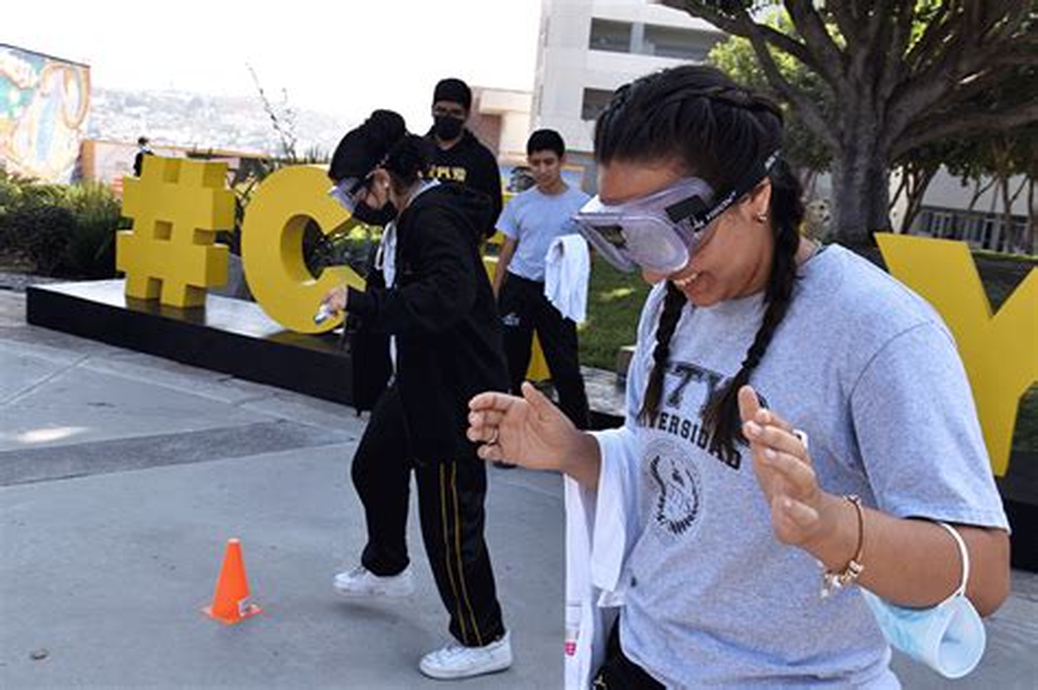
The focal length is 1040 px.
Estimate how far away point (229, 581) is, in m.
3.885
